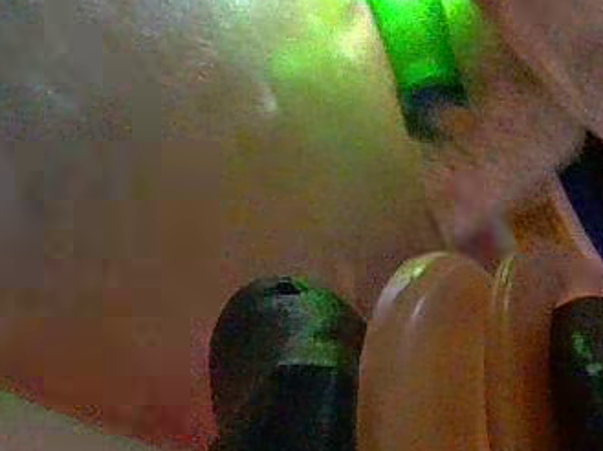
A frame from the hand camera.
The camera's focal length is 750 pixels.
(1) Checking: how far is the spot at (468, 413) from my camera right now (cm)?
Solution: 7.3
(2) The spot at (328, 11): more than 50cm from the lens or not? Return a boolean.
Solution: false
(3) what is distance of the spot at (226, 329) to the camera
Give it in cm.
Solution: 10.2
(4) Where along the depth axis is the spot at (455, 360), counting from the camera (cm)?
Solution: 7.8
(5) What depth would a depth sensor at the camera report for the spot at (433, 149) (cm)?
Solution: 35.3
